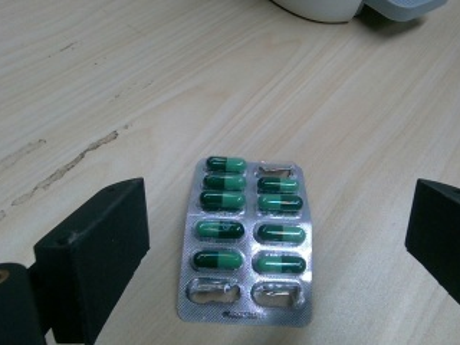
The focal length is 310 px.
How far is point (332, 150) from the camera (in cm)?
18.5
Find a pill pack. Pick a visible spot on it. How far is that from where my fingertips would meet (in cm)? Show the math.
Where the fingertips would meet: pixel (276, 193), depth ≈ 11.4 cm
Pill pack: pixel (245, 286), depth ≈ 13.4 cm
Forward = object depth − fingertip depth = 13.4 − 11.4 = 2.0 cm
Right of the fingertips ≈ -1.2 cm
Down from the fingertips ≈ 4.1 cm
Total distance = √(forward² + right² + down²) = √(2.0² + (-1.2)² + 4.1²) = 4.7 cm
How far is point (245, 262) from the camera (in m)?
0.136
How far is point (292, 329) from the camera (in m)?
0.133
